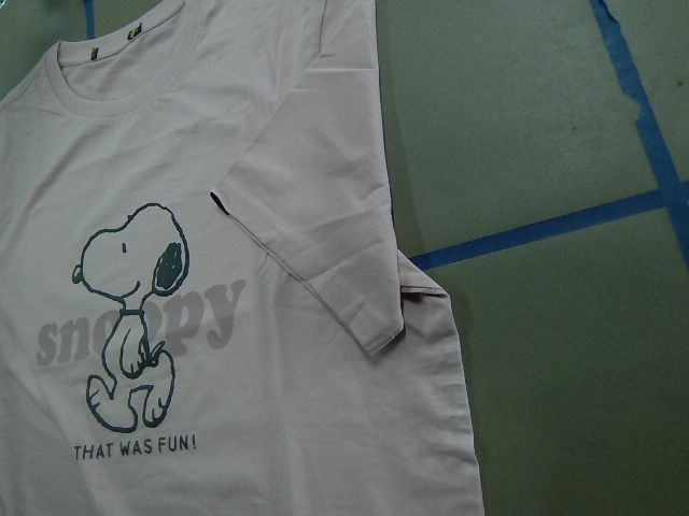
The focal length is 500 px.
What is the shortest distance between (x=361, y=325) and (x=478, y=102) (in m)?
0.154

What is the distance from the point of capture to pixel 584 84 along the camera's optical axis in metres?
0.283

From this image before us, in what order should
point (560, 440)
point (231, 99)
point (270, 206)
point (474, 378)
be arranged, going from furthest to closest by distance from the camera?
point (231, 99) → point (270, 206) → point (474, 378) → point (560, 440)

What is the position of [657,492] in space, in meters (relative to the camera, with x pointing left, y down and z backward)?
(-0.147, 0.112, -0.234)

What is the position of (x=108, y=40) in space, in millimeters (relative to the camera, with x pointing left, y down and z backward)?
(218, -198, -455)

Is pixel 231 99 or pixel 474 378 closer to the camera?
pixel 474 378

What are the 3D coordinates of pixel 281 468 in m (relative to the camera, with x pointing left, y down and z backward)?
(0.040, 0.132, -0.309)

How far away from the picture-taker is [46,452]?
0.390m

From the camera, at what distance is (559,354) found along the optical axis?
0.261 m

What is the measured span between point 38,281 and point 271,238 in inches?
9.39

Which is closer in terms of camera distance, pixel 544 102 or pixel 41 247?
pixel 544 102

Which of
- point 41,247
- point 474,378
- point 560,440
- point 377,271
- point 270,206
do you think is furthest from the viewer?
point 41,247

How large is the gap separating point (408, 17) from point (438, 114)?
0.253 feet

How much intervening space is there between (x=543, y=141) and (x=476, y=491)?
0.648ft

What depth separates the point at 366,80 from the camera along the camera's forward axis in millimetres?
333

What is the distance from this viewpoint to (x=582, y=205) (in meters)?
0.271

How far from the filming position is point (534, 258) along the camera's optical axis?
0.904 ft

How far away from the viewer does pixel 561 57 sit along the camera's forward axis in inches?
11.46

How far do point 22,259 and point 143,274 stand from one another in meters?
0.147

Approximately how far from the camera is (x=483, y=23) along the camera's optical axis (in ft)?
1.032

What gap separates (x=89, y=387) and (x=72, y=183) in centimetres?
17.9

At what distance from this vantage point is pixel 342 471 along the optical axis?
29.4 cm

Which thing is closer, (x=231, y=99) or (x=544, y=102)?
(x=544, y=102)
